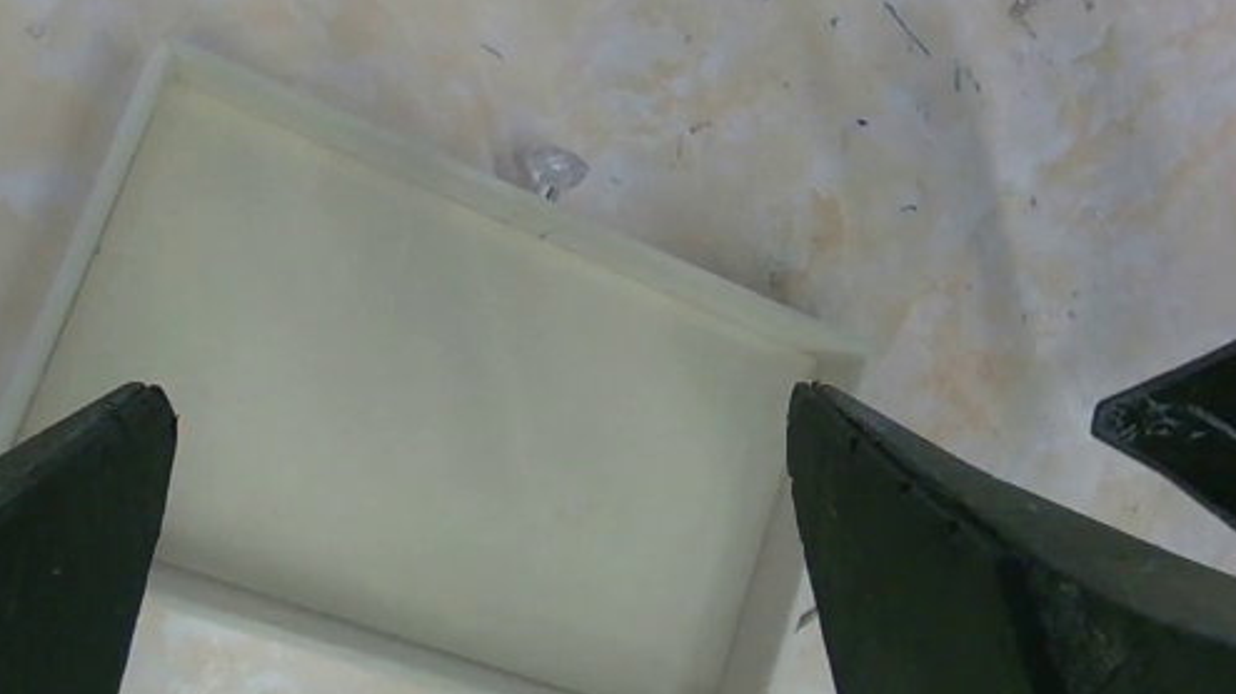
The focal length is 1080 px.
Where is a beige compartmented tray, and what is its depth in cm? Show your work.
Pixel: (475, 388)
Endpoints: (343, 652), (537, 197)
Size in pixels = sqrt((537 - 343)^2 + (652 - 197)^2) = 495 px
Real size: about 13.7 cm
Distance = focal length * real size / size in pixels = 1080 * 13.7 / 495 = 29.9 cm
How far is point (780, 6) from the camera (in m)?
0.358
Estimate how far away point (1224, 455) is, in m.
0.300
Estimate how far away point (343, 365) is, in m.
0.306
